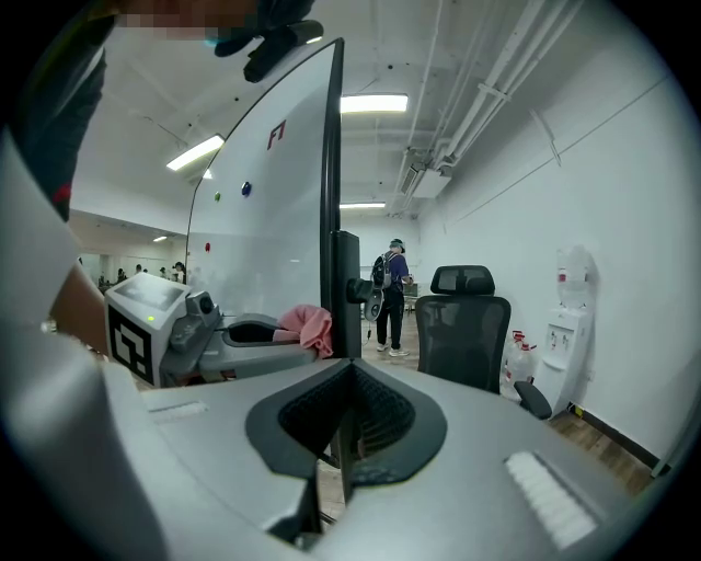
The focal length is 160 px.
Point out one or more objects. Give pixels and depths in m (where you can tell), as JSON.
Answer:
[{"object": "backpack", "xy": [379, 270]}, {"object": "water dispenser", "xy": [564, 319]}, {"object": "black office chair", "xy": [463, 323], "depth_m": 0.814}]

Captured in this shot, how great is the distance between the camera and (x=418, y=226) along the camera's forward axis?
5.561m

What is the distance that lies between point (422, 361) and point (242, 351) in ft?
3.581

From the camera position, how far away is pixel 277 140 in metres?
0.235

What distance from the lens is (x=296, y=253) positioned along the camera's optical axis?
8.06 inches

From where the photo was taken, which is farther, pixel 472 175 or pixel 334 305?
pixel 472 175

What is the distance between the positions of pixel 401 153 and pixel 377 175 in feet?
3.102

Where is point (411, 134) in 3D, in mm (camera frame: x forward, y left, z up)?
(1886, -851, 2026)

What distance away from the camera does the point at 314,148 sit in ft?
0.622

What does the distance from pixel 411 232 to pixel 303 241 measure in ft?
19.431

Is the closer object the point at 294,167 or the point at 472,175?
the point at 294,167

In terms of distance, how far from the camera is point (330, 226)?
16.7 centimetres

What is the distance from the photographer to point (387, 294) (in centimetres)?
244.3

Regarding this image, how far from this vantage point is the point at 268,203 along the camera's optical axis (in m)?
0.237

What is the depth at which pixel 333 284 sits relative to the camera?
0.537 feet

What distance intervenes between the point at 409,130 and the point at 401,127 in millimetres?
154

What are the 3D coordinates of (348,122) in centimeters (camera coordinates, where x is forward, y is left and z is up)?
(217.2, 6.1, 253.7)

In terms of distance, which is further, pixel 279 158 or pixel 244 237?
pixel 244 237
